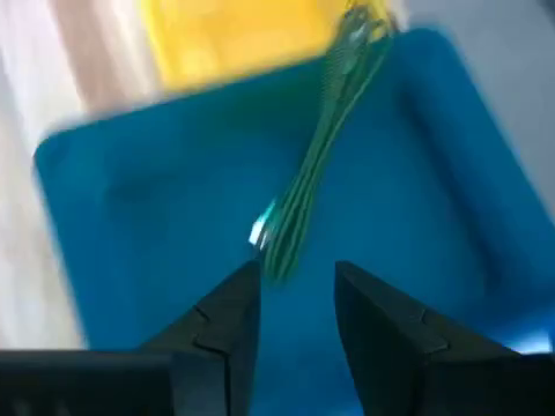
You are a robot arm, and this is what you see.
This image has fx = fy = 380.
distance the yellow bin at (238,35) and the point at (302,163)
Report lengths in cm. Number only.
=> 11.2
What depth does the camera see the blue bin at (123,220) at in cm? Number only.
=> 24.5
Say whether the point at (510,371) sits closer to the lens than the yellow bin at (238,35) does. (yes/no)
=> yes
